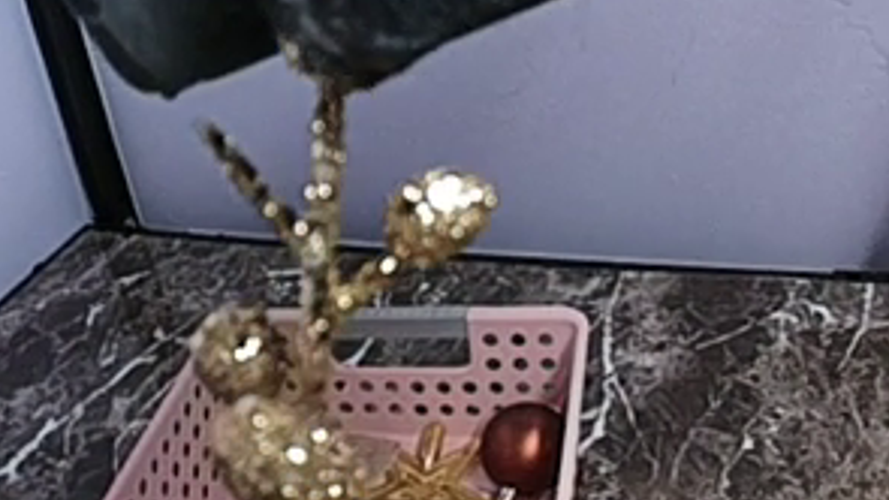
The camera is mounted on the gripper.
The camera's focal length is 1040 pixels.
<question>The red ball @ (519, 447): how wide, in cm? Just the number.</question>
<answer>3.9</answer>
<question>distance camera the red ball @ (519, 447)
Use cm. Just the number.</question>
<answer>48.9</answer>
